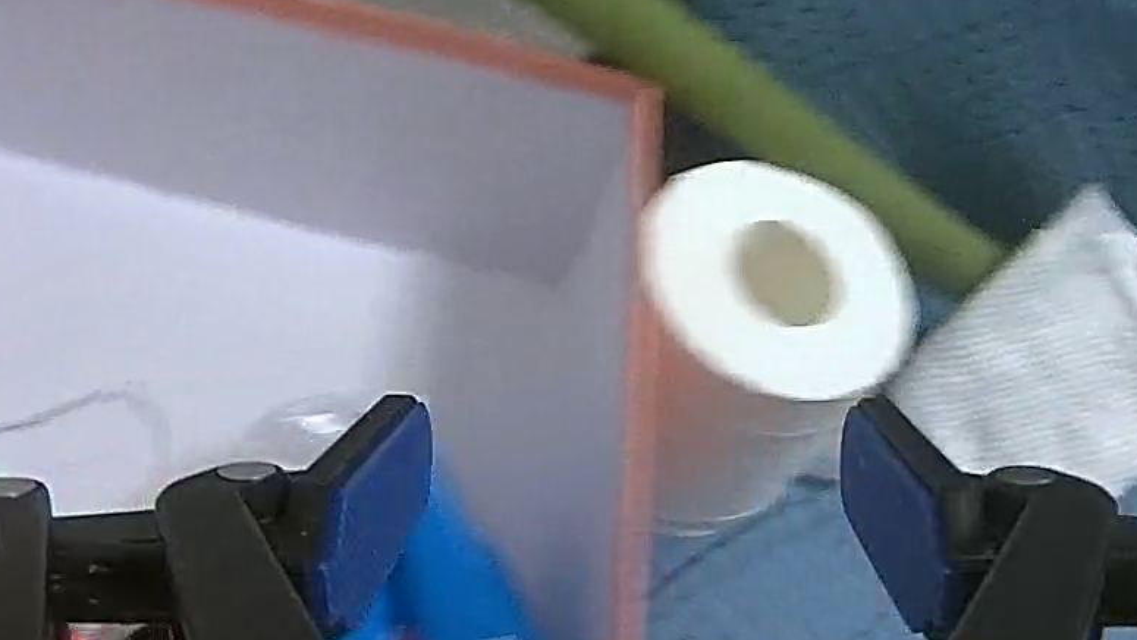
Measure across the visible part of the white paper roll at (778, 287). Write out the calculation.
Actual size ≈ 10.9 cm
Edge pixels: (772, 165), (789, 478)
Apparent size = √((789 - 772)² + (478 - 165)²) = 313 px
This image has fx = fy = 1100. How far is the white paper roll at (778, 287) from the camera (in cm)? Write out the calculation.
Depth = focal length · actual size / apparent size = 1100 · 10.9 / 313 = 38.3 cm
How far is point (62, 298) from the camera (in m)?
0.372
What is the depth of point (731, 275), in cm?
35.3
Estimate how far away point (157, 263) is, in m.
0.396
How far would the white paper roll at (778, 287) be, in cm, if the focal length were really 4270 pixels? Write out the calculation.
Depth = focal length · actual size / apparent size = 4270 · 10.9 / 313 = 148.7 cm
